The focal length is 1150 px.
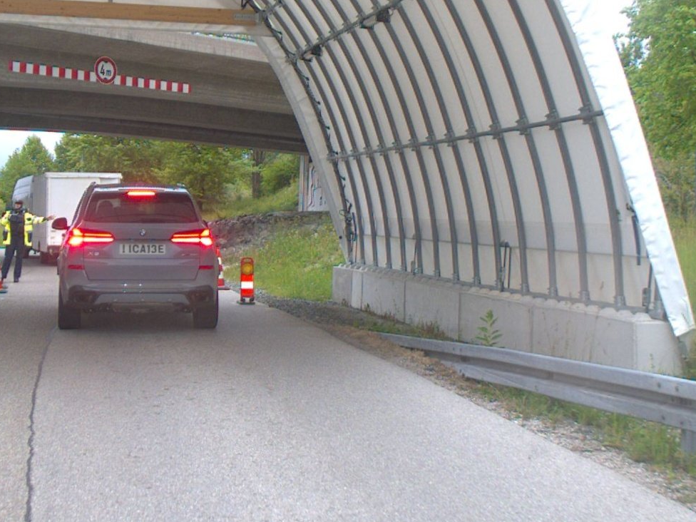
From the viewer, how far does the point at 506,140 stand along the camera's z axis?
13.3 m

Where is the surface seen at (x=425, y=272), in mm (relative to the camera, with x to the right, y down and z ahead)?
(1109, 161, 16763)

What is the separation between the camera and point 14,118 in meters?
41.2

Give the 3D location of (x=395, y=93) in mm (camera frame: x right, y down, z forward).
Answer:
(663, -2258, 16241)

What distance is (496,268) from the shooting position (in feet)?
48.7

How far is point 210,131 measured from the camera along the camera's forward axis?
153 feet

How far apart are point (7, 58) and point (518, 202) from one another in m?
20.4

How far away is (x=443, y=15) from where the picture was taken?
13.5 metres

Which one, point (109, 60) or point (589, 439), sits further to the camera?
point (109, 60)

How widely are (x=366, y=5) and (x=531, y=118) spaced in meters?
3.95

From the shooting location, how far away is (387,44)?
617 inches

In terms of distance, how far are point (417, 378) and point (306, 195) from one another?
42.5 m

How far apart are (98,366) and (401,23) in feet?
20.7

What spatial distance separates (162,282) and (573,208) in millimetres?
4666

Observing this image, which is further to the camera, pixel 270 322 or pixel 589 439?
pixel 270 322

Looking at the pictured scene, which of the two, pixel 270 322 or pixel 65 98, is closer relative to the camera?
pixel 270 322

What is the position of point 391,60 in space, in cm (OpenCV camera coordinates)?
(59, -261, 1578)

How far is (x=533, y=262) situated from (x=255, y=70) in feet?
73.4

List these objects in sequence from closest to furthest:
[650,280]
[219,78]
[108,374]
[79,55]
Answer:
[108,374] < [650,280] < [79,55] < [219,78]

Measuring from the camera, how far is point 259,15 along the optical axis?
19603 mm

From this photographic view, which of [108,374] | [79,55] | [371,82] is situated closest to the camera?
[108,374]

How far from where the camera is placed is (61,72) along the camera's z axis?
102ft

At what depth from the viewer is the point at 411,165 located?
16.7 metres
